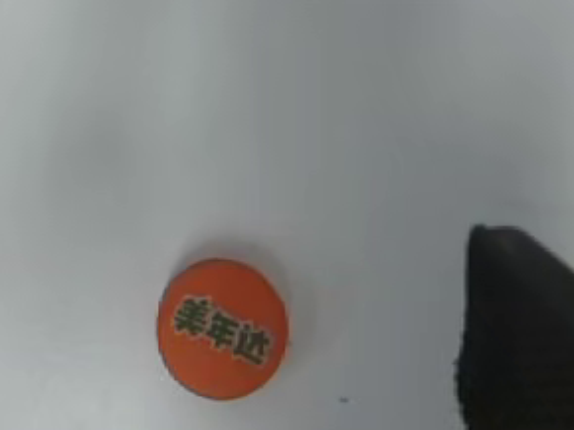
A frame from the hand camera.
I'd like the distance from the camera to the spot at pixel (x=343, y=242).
21 cm
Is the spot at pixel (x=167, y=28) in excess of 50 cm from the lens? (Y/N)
N
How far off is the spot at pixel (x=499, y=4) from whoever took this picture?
22 cm
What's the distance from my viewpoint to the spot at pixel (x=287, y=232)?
21 cm
